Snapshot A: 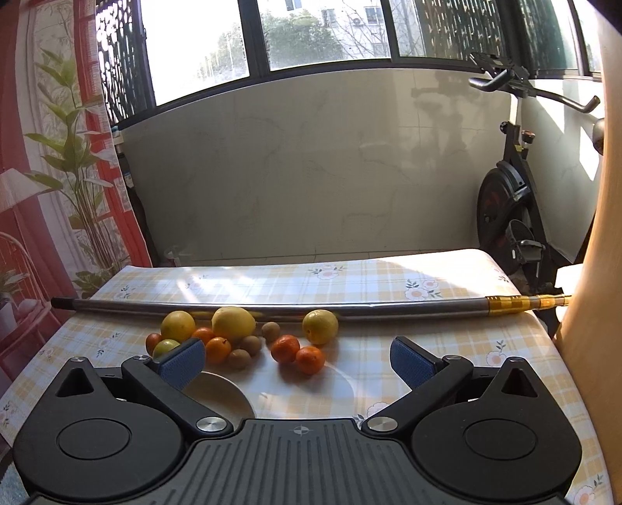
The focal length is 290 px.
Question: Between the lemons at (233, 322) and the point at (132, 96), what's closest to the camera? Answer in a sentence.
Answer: Of the lemons at (233, 322) and the point at (132, 96), the one in front from the camera's view is the lemons at (233, 322).

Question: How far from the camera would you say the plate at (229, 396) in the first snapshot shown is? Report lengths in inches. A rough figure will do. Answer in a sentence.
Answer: Seen from the camera, the plate at (229, 396) in the first snapshot shown lies at a depth of 12 in.

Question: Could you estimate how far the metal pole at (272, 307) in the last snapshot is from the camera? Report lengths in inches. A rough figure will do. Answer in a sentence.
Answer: The range from the camera to the metal pole at (272, 307) in the last snapshot is 17 in.

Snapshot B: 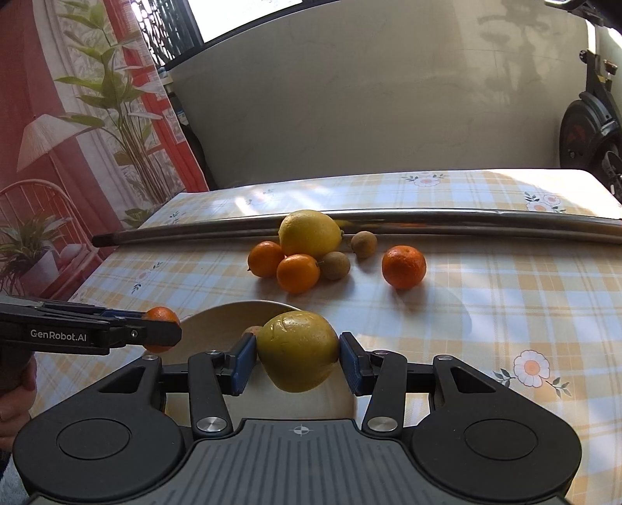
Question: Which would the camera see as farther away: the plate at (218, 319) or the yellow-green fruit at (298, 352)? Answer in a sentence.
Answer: Seen from the camera, of the plate at (218, 319) and the yellow-green fruit at (298, 352) the further one is the plate.

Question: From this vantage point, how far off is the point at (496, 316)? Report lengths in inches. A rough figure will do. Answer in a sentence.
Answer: The point at (496, 316) appears at a camera distance of 7 in.

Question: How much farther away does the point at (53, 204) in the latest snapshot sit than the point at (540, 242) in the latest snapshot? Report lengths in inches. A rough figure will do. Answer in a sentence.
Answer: The camera's distance to the point at (53, 204) in the latest snapshot is greater than its distance to the point at (540, 242) in the latest snapshot by 16 in.

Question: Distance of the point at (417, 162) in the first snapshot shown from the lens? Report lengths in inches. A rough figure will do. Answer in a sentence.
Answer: From where the picture was taken, the point at (417, 162) in the first snapshot shown is about 51 in away.

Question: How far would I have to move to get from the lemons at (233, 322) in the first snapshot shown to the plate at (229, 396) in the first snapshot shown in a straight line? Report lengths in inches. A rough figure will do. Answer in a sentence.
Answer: The segment joining the lemons at (233, 322) in the first snapshot shown and the plate at (229, 396) in the first snapshot shown has a length of 4 in.

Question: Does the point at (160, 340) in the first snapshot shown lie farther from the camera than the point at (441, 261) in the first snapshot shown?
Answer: No

